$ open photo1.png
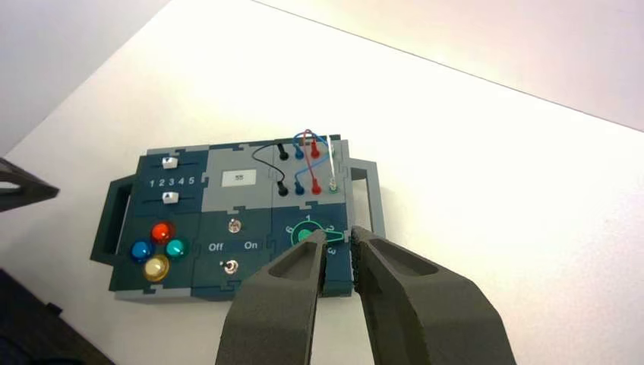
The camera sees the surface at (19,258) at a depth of 529 millimeters.
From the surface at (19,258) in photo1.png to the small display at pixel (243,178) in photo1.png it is 415 millimeters.
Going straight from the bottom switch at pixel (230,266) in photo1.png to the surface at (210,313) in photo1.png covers 120 millimeters.
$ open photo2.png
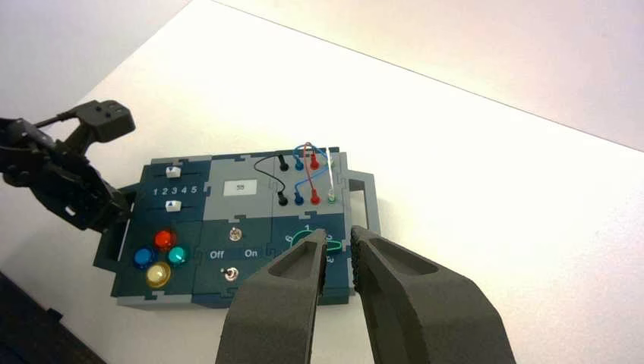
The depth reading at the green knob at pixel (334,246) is 421 millimeters.
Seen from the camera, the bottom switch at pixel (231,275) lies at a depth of 412 millimeters.
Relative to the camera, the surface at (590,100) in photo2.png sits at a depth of 542 millimeters.
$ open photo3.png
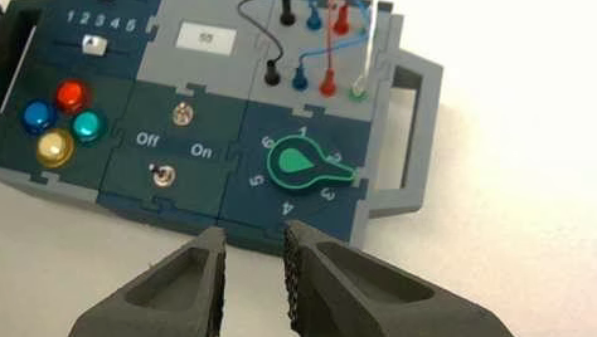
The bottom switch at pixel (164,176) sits 415 millimeters from the camera.
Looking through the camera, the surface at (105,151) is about 423 millimeters away.
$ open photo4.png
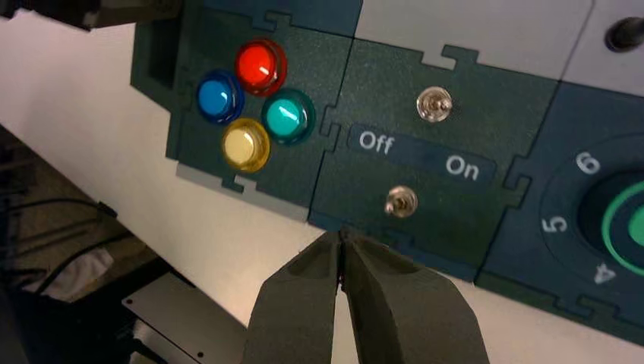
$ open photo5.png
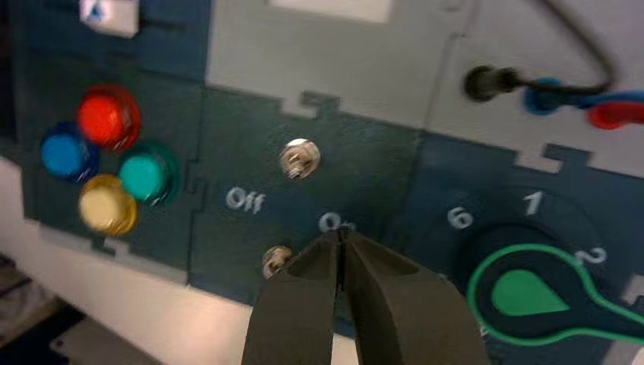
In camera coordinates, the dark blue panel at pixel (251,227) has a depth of 160 millimeters.
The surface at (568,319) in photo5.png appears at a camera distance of 118 millimeters.
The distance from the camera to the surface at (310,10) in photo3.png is 455 millimeters.
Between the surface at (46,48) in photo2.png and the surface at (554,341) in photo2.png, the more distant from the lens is the surface at (46,48) in photo2.png.
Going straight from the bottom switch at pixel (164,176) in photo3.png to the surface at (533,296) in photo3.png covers 326 millimeters.
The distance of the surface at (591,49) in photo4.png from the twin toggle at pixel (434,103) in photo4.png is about 68 millimeters.
